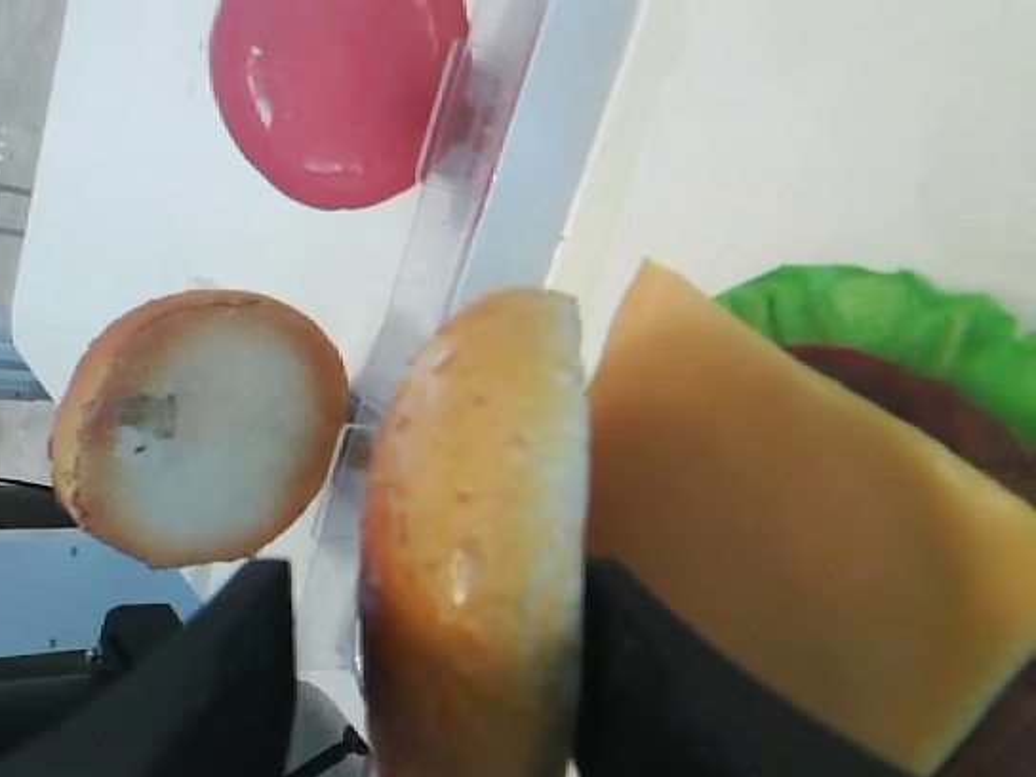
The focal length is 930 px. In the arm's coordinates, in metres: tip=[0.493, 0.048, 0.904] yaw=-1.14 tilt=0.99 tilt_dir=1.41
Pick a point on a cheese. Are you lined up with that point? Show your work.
Cheese: pixel (831, 547)
Where the gripper would land if it went straight down: (428, 618)
Offset right in the picture ≈ 0.022 m
Offset up in the picture ≈ 0.009 m
Picture right, in the arm's axes = (cos(yaw), sin(yaw)) = (cos(-1.14), sin(-1.14)) = (0.418, -0.909)
Picture up, in the arm's axes = (-sin(yaw), cos(yaw)) = (0.909, 0.418)
Move = offset right × picture right + offset up × picture up = 0.022 × (0.418, -0.909) + 0.009 × (0.909, 0.418) = (0.017, -0.016) m
Target = tip + move = (0.493, 0.048) + (0.017, -0.016) = (0.510, 0.032) m
Distance to move = √(0.017² + (-0.016)²) = 0.023 m
Lined up (within 0.02 m)? 0.023 ≥ 0.02, so no
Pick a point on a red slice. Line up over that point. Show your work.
Red slice: pixel (326, 84)
Where the gripper would land if it went straight down: (428, 618)
Offset right in the picture ≈ -0.117 m
Offset up in the picture ≈ 0.135 m
Picture right, in the arm's axes = (cos(yaw), sin(yaw)) = (cos(-1.14), sin(-1.14)) = (0.418, -0.909)
Picture up, in the arm's axes = (-sin(yaw), cos(yaw)) = (0.909, 0.418)
Move = offset right × picture right + offset up × picture up = -0.117 × (0.418, -0.909) + 0.135 × (0.909, 0.418) = (0.074, 0.163) m
Target = tip + move = (0.493, 0.048) + (0.074, 0.163) = (0.567, 0.211) m
Distance to move = √(0.074² + 0.163²) = 0.179 m
Already lined up (within 0.02 m)? 0.179 ≥ 0.02, so no
